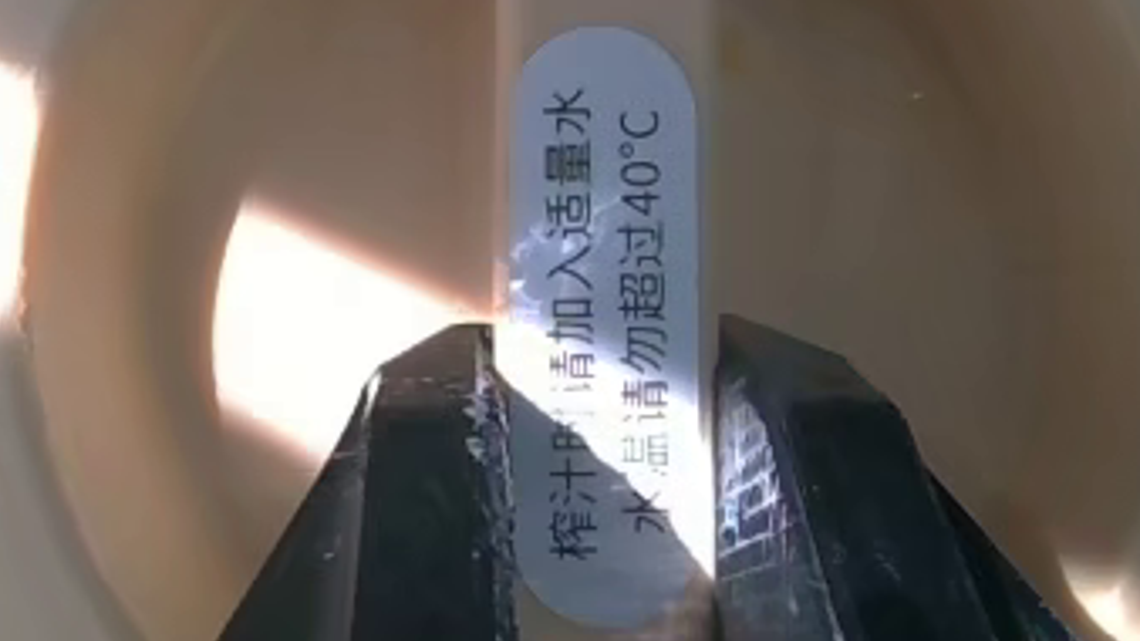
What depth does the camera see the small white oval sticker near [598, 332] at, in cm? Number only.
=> 9.1
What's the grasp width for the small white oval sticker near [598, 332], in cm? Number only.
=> 1.3
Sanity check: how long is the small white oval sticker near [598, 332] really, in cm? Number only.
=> 4.2
